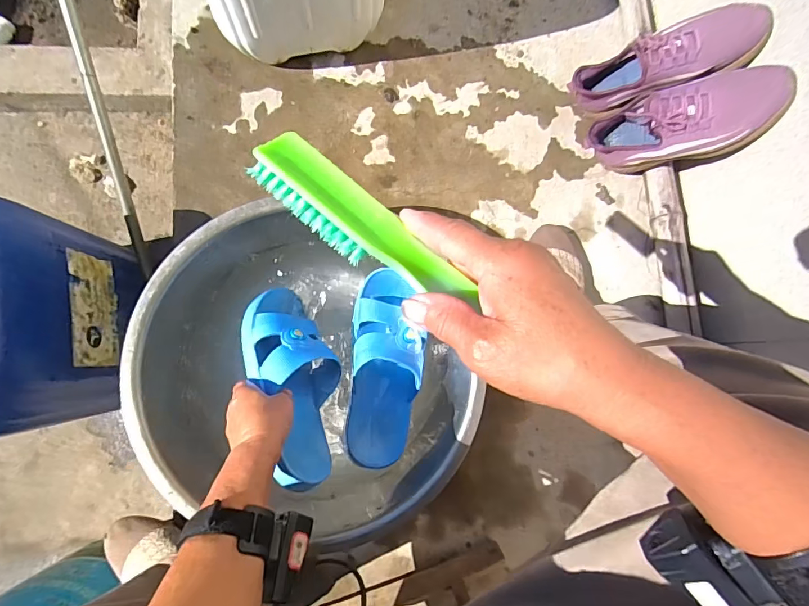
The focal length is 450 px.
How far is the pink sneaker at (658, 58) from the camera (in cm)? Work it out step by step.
Edge pixels: (570, 91), (772, 22)
True size parallel to the image plane ≈ 29.7 cm
Apparent size = √((772 − 570)² + (91 − 22)²) = 213 px
Distance = focal length × true size / apparent size = 450 × 29.7 / 213 = 62.7 cm
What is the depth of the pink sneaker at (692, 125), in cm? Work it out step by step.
Edge pixels: (586, 144), (796, 81)
True size parallel to the image plane ≈ 29.7 cm
Apparent size = √((796 − 586)² + (144 − 81)²) = 219 px
Distance = focal length × true size / apparent size = 450 × 29.7 / 219 = 61.0 cm
